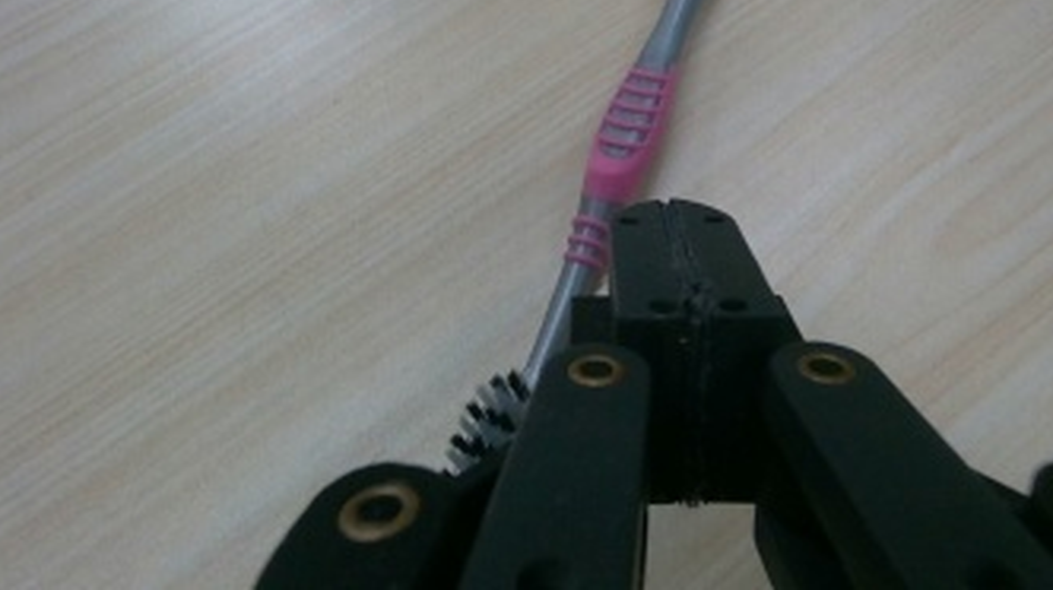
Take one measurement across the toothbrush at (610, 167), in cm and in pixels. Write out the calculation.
Real span ≈ 1.1 cm
Opposite edges: (590, 158), (639, 180)
Span in pixels = √((639 − 590)² + (180 − 158)²) = 54 px
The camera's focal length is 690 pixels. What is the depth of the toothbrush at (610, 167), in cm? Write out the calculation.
Depth = focal length × real span ÷ span in pixels = 690 × 1.1 ÷ 54 = 14.1 cm
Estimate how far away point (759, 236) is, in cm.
14.3
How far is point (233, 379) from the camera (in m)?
0.143
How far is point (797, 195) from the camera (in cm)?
14.6
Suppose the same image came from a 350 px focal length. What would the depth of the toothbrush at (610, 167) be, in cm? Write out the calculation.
Depth = focal length × real span ÷ span in pixels = 350 × 1.1 ÷ 54 = 7.1 cm
